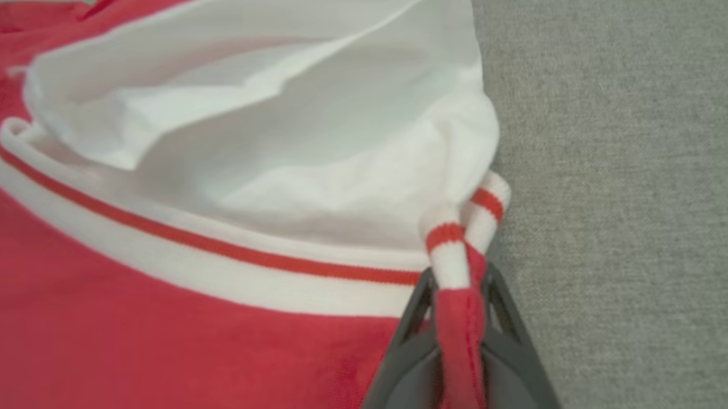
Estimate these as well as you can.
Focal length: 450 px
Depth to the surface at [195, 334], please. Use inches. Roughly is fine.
5
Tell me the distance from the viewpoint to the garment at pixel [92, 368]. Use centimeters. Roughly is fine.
12
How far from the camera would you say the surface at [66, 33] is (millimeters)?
221
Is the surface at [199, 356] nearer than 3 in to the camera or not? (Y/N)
N.
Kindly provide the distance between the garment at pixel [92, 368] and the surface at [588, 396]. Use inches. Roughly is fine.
5
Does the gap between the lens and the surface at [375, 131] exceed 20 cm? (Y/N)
N.
